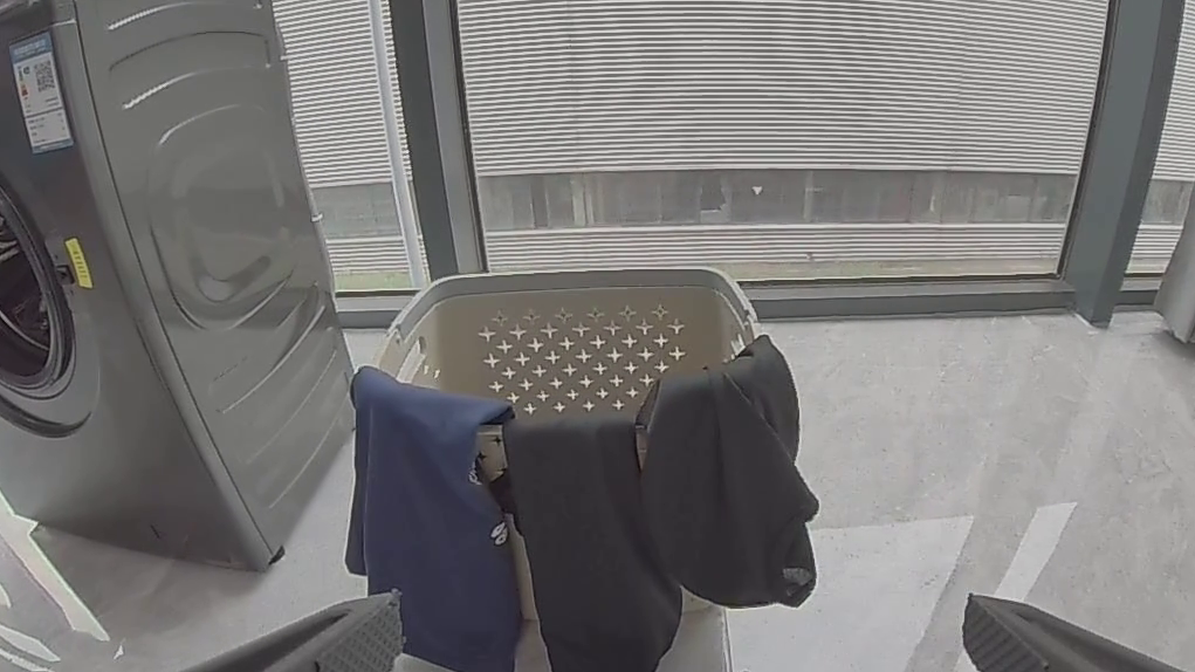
Is the beige laundry basket nearer to the camera than the blue garment at 428,526, or the other way round?
The blue garment sits closer.
How far is the black garment at 668,502 located from the beige laundry basket?
It's about 0.303 m.
I'd like to know the width of the black garment at 668,502.
My estimate is 0.137 m.
How far is the blue garment at 428,526 from the grey washing machine?
It's about 0.454 m.
